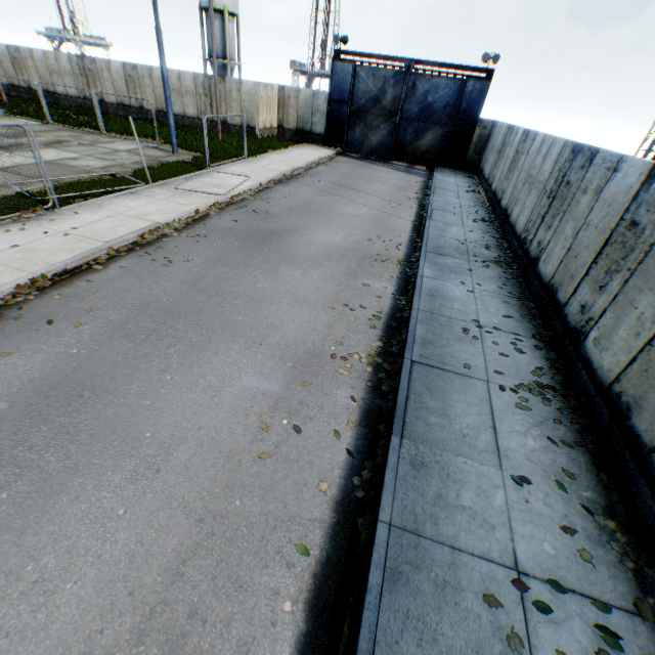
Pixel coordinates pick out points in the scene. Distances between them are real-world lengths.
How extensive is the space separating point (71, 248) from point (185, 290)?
319cm

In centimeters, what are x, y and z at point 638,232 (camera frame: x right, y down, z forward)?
(500, -152, 527)

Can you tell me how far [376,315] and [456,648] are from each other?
5477 millimetres

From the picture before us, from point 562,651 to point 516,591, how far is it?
478 mm

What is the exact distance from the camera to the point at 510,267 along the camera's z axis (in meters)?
10.1

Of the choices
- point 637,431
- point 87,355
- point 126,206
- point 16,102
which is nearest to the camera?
point 637,431

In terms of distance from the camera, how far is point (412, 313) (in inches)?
286

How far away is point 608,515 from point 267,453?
4287 mm

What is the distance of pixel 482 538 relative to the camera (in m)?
3.61

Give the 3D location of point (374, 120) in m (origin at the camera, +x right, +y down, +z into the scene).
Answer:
(3.55, -15.79, 24.95)

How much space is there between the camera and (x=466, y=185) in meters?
20.2

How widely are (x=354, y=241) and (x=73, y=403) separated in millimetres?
8745

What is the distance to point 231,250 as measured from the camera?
9.26 meters

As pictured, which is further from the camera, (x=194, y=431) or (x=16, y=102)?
(x=16, y=102)

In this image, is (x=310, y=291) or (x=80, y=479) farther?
(x=310, y=291)

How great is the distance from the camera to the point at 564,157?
9.01 m

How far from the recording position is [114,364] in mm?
5281

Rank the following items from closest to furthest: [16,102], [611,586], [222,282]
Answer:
1. [611,586]
2. [222,282]
3. [16,102]

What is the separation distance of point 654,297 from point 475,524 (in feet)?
13.2

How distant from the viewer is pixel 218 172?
15.5 meters

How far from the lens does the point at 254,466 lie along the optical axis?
4184mm

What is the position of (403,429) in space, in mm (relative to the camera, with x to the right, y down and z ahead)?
(1090, 1456, 4684)

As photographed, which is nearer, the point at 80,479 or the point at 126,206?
the point at 80,479
